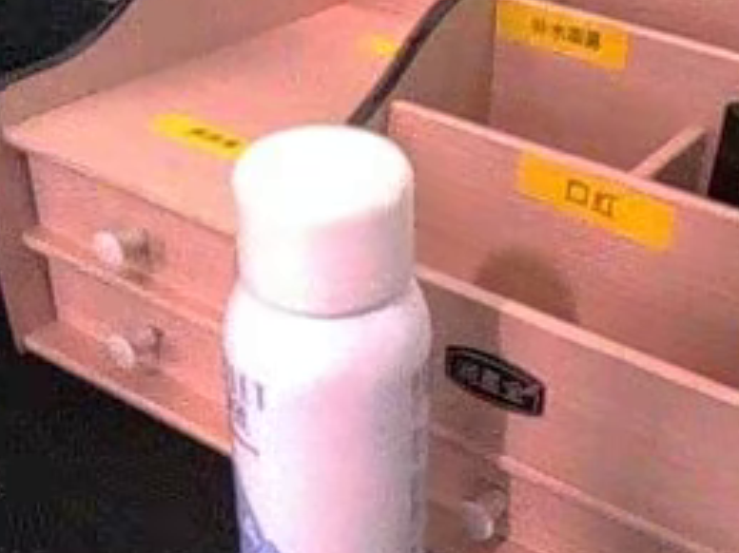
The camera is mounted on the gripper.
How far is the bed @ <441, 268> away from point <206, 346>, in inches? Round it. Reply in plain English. The camera can't see the bed from here.
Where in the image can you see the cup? I can't spot any cup.
camera to point <44, 292> distance pls
Answer in inches. Round it. Reply in plain English. The depth at point <44, 292> is 16 in.
Locate a white bottle and estimate the distance from the camera (inches). <329, 409>, 9 in
